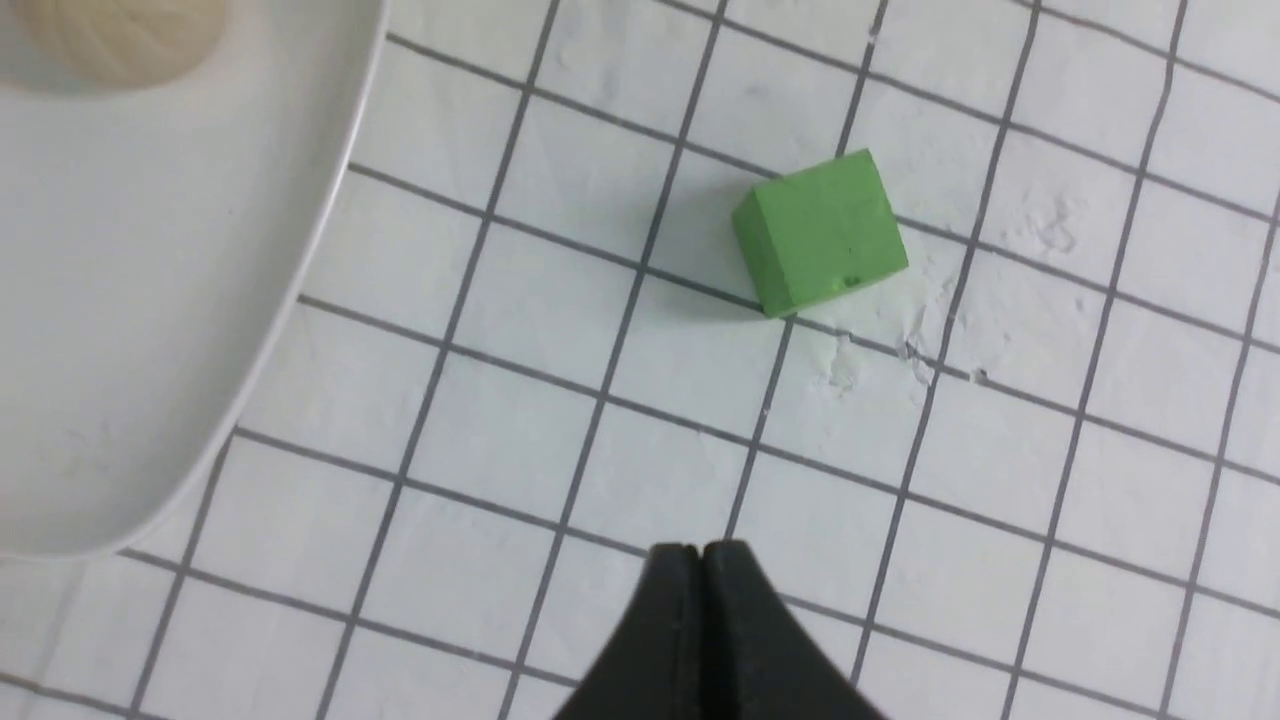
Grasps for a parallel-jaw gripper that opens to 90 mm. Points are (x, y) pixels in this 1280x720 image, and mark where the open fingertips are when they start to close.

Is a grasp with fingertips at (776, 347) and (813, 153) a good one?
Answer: Yes

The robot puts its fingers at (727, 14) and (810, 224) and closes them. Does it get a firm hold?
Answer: No

